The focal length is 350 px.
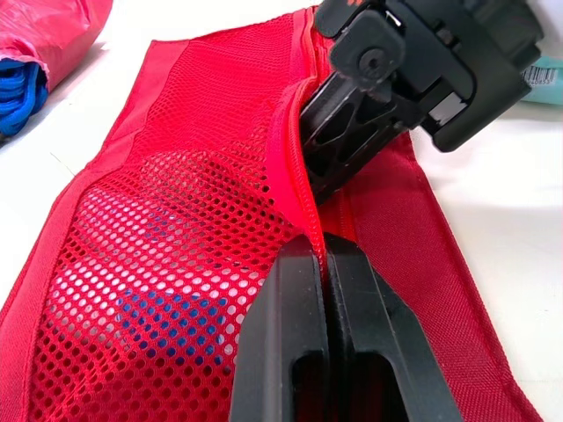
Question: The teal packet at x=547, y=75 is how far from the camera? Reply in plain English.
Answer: The camera is separated from the teal packet at x=547, y=75 by 14.7 cm.

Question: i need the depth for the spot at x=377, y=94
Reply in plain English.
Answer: From the viewpoint of this photo, the spot at x=377, y=94 is 9.6 cm away.

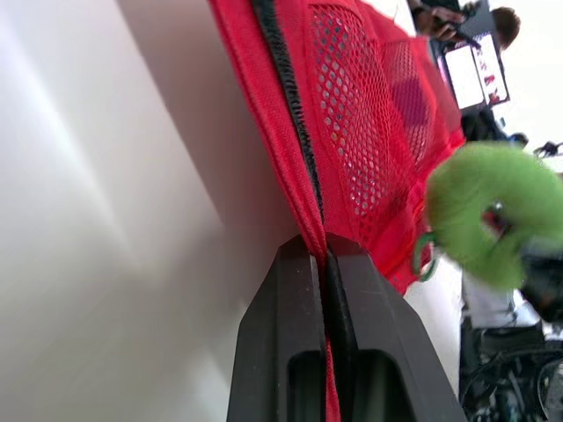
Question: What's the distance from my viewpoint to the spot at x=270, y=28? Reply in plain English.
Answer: The depth of the spot at x=270, y=28 is 8.2 cm.

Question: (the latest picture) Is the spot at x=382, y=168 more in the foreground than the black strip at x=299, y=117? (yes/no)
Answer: No.

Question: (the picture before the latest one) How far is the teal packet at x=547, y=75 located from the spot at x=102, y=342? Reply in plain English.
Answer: A string stretched from the teal packet at x=547, y=75 to the spot at x=102, y=342 would measure 20.0 cm.

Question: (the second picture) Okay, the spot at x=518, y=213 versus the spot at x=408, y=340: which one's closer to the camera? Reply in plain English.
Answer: Of the spot at x=518, y=213 and the spot at x=408, y=340, the shallower in depth is the spot at x=408, y=340.

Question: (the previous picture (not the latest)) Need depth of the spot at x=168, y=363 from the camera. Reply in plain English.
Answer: The estimated depth of the spot at x=168, y=363 from the camera is 9.4 cm.

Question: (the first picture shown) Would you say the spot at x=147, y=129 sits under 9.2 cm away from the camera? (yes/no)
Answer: No.

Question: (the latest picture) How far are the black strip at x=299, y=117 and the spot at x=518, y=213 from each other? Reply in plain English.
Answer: From the black strip at x=299, y=117 to the spot at x=518, y=213 it is 10.7 cm.

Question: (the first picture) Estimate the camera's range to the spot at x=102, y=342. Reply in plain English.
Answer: Measured from the camera, the spot at x=102, y=342 is 10.2 cm away.

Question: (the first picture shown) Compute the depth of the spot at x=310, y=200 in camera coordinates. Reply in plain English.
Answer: The spot at x=310, y=200 has a depth from the camera of 9.6 cm.

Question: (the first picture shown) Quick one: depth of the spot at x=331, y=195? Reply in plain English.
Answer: The estimated depth of the spot at x=331, y=195 from the camera is 12.5 cm.

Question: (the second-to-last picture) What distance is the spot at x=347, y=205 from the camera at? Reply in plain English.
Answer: The spot at x=347, y=205 has a depth from the camera of 13.6 cm.

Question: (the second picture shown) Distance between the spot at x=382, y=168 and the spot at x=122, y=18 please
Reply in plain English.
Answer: The spot at x=382, y=168 and the spot at x=122, y=18 sit about 10.5 cm from each other.

